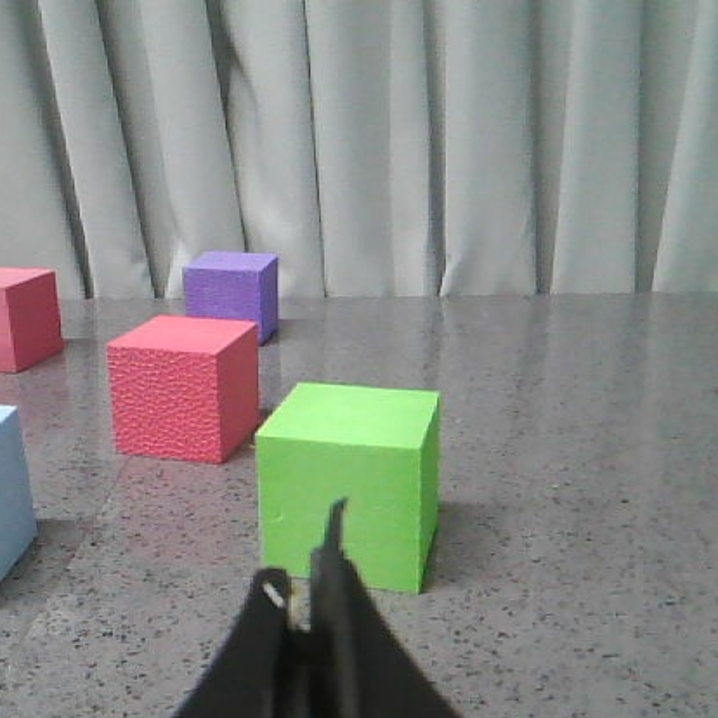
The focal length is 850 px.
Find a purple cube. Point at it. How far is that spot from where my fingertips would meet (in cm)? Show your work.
Where the fingertips would meet: pixel (313, 630), depth ≈ 11.7 cm
Purple cube: pixel (229, 285), depth ≈ 61.3 cm
Forward = object depth − fingertip depth = 61.3 − 11.7 = 49.6 cm
Right of the fingertips ≈ -4.7 cm
Down from the fingertips ≈ -11.2 cm
Straight-line distance = √(forward² + right² + down²) = √(49.6² + (-4.7)² + (-11.2)²) = 51.1 cm
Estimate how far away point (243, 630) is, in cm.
9.4
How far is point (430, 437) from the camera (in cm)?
32.4
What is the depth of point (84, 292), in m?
0.792
